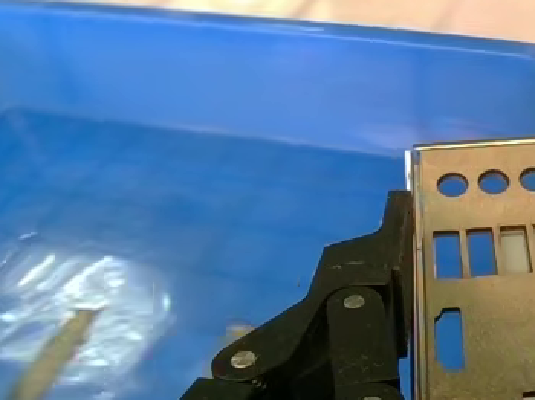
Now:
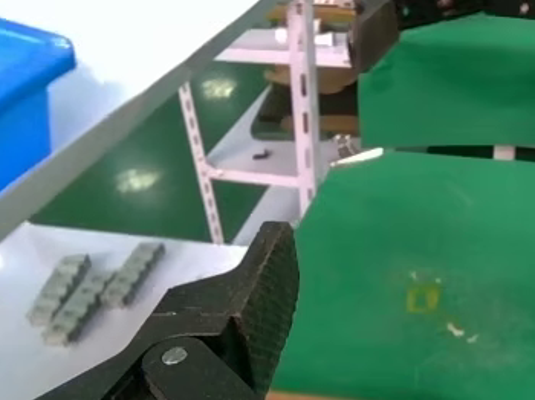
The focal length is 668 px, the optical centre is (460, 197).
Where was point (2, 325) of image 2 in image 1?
hidden
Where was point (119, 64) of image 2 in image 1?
hidden
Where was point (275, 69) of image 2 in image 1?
hidden
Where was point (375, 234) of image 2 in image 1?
out of view
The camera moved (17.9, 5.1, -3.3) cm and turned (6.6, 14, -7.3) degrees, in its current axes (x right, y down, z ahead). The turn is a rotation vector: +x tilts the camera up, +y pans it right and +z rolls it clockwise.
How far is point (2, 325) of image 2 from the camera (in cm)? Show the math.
In image 1: hidden, so can't triangulate
Depth ≈ 78.1 cm
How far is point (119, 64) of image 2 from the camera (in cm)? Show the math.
In image 1: hidden, so can't triangulate
Depth ≈ 45.8 cm
